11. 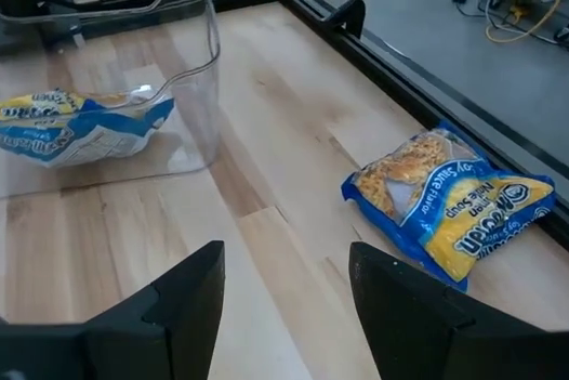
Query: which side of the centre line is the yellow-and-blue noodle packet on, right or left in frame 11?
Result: Right.
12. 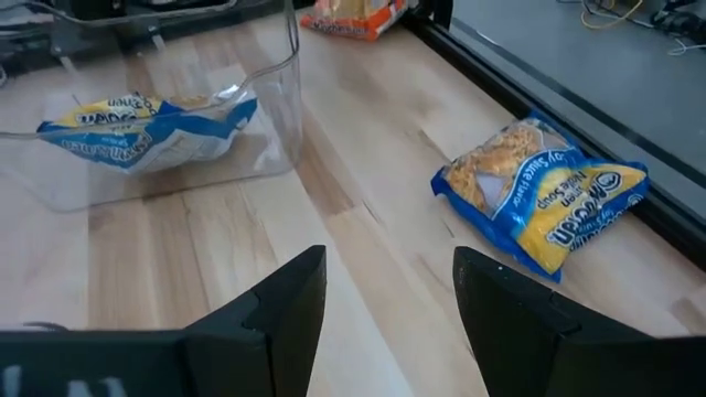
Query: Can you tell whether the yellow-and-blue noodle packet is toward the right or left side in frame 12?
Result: Right.
